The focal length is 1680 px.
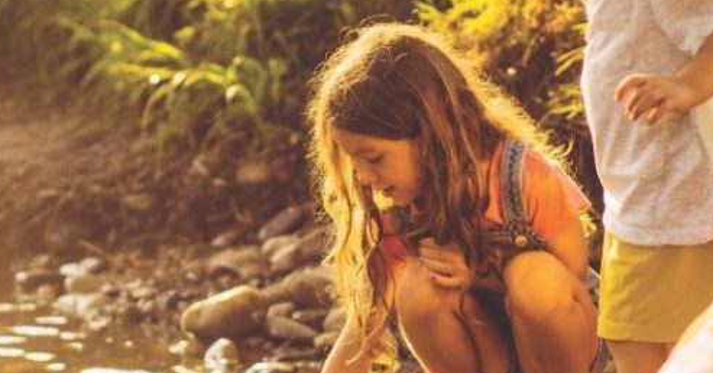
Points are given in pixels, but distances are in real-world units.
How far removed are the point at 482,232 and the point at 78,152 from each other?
3.11 metres

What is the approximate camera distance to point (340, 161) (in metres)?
4.15

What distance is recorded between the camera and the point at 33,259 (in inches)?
258

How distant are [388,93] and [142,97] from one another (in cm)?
321

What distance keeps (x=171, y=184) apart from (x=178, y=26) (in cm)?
91

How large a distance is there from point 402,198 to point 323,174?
1.43 metres

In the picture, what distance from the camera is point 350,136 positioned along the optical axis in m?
3.96

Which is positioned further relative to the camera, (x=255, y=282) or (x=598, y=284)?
(x=255, y=282)

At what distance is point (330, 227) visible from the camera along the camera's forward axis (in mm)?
5068

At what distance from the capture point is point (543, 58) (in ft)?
18.0

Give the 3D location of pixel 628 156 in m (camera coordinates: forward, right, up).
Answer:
(3.72, 0.59, 0.06)

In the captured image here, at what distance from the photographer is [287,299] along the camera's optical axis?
576cm

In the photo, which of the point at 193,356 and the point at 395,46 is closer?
the point at 395,46

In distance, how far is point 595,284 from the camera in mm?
4296

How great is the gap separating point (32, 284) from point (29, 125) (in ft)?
3.52

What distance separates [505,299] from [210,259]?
2.21m

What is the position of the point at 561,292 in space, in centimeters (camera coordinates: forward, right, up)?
(407, 49, -26)

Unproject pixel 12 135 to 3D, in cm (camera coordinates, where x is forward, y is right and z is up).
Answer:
(712, -147, 22)

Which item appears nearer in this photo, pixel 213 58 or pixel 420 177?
pixel 420 177

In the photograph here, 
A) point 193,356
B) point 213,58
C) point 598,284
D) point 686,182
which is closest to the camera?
point 686,182

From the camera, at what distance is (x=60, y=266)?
6463 mm

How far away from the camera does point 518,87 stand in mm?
5503

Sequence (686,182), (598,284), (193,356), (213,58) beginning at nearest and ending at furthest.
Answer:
(686,182) < (598,284) < (193,356) < (213,58)
